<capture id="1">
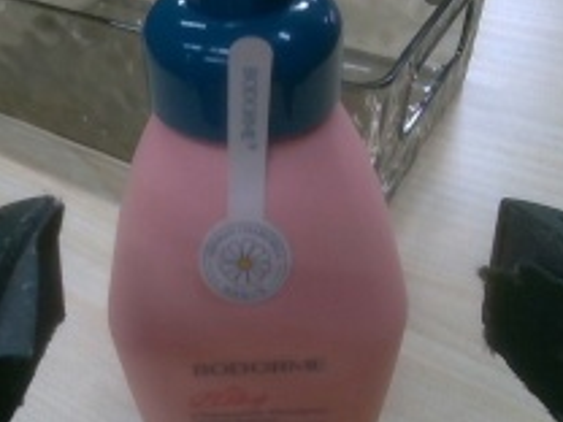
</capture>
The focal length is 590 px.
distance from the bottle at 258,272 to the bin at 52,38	0.175 metres
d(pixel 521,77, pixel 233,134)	0.273 metres
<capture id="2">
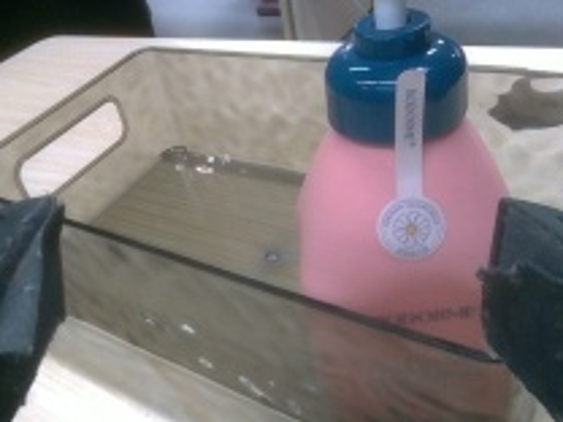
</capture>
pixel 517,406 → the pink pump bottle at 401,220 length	0.064 metres
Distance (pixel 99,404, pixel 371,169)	0.166 metres
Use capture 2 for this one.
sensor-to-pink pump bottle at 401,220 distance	0.164 metres
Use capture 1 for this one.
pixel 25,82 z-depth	0.272 metres
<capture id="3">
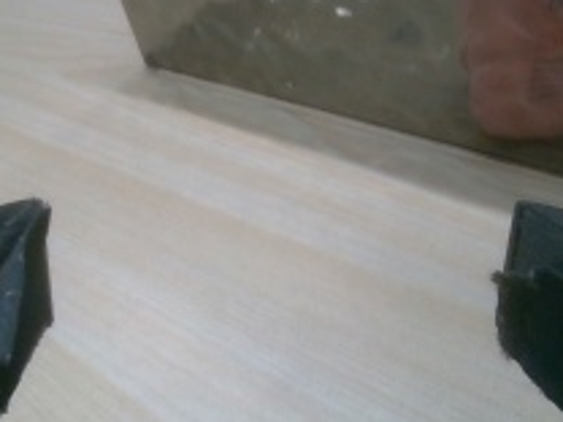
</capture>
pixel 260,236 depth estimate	0.231 metres
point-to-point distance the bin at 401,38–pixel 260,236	0.091 metres
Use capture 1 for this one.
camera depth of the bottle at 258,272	0.117 metres
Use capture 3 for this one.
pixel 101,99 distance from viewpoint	0.322 metres
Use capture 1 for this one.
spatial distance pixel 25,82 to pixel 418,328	0.208 metres
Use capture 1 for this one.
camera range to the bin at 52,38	0.239 metres
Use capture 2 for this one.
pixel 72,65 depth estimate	0.576 metres
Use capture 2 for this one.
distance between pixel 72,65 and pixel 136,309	0.412 metres
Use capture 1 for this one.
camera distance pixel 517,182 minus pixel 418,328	0.056 metres
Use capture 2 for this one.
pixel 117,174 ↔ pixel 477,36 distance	1.785 metres
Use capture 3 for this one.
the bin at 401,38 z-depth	0.222 metres
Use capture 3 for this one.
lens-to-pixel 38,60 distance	0.370 metres
